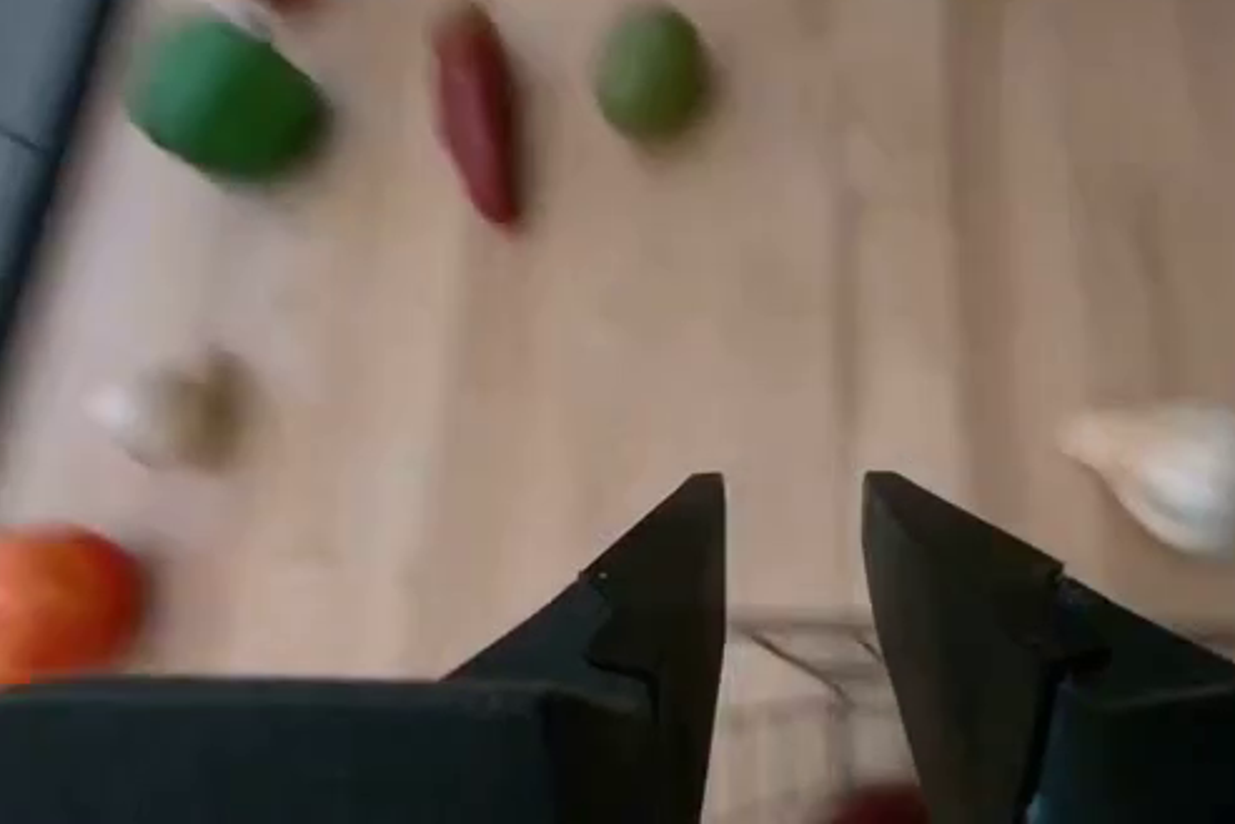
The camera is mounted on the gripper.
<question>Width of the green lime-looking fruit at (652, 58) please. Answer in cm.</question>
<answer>4.9 cm</answer>
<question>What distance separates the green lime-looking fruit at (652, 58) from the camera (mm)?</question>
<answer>359 mm</answer>
